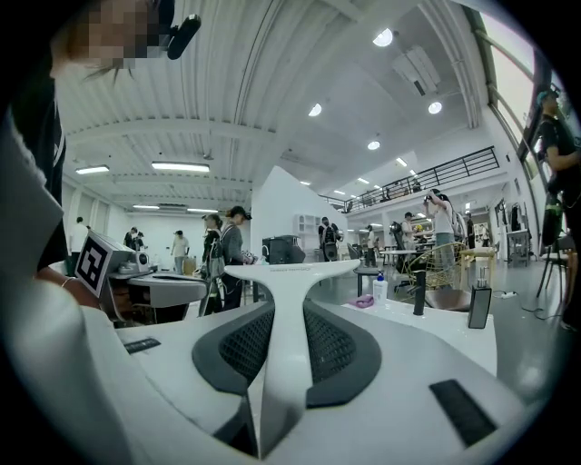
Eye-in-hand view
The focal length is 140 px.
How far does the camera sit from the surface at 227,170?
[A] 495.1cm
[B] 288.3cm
B
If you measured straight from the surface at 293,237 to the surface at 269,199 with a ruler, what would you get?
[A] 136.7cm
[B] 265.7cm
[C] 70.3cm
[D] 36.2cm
A
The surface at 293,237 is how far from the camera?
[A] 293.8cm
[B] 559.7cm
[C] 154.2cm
A
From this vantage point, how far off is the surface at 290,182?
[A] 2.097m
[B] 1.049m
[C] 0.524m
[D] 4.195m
D
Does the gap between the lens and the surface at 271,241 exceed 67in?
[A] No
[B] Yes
B
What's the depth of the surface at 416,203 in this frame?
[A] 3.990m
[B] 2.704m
A
